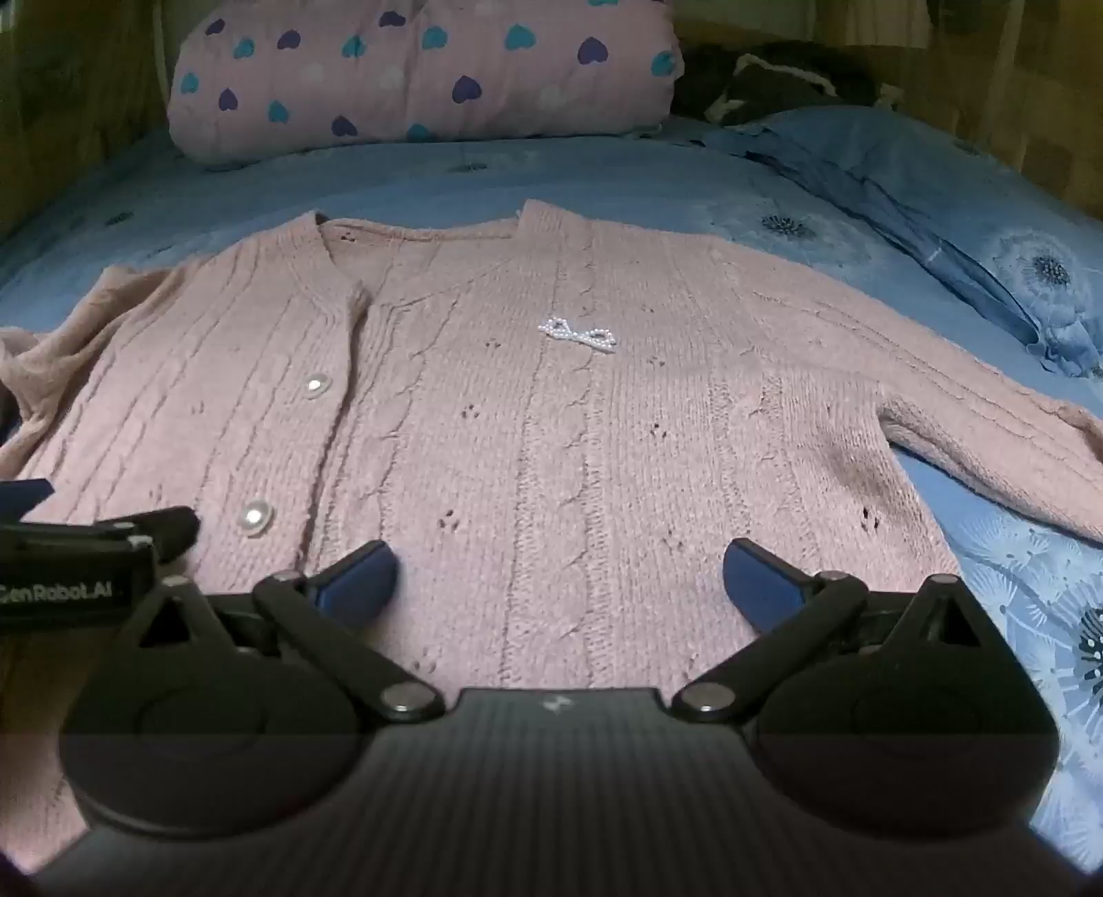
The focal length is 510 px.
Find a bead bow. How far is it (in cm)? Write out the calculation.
Position in the image: (578, 335)
Endpoints: (541, 323), (616, 344)
Size in pixels = sqrt((616 - 541)**2 + (344 - 323)**2) = 78 px
Real size ~ 3.9 cm
Distance from the camera = focal length * real size / size in pixels = 510 * 3.9 / 78 = 25.5 cm
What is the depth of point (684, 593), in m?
0.142
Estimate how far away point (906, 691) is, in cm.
4.8
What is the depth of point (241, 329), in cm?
25.0
